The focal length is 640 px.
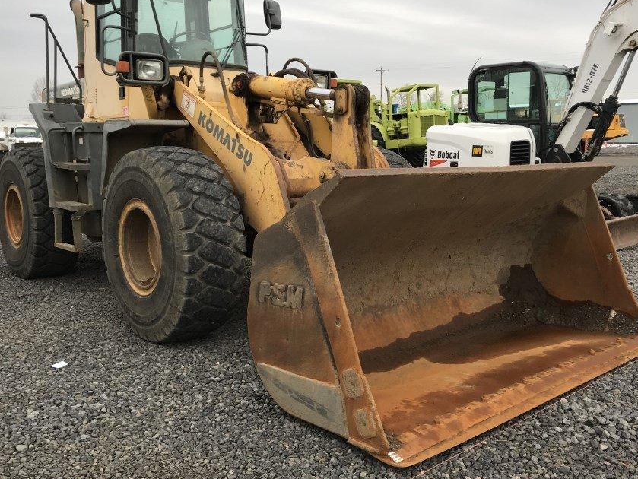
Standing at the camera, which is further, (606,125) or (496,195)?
(606,125)

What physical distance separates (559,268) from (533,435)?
158 centimetres

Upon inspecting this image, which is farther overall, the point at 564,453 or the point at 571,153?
the point at 571,153

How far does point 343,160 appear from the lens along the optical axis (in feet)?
13.4

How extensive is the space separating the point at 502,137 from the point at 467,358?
429 cm

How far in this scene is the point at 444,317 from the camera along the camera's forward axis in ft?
12.6

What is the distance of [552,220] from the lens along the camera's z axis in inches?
164

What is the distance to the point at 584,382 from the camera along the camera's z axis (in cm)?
321

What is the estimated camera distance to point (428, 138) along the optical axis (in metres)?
7.50

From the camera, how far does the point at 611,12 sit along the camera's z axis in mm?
8666

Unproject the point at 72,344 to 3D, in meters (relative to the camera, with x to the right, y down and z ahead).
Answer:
(-1.59, 0.67, 4.17)

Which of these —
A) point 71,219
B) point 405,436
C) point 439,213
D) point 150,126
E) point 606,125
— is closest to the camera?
point 405,436

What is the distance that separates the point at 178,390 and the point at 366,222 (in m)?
1.32

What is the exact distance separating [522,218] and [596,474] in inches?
74.3

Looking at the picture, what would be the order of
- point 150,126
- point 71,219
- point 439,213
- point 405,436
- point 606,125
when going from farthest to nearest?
point 606,125, point 71,219, point 150,126, point 439,213, point 405,436

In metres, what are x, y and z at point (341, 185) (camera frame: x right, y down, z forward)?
(0.10, -0.24, 2.84)

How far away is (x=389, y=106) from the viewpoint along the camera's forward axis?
680 inches

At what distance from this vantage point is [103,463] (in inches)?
106

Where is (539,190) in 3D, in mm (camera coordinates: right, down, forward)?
(1328, -296, 3817)

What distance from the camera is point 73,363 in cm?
383

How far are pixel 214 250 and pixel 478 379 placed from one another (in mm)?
1614

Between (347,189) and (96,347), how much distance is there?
2144 millimetres

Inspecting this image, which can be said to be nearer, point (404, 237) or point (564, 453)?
point (564, 453)
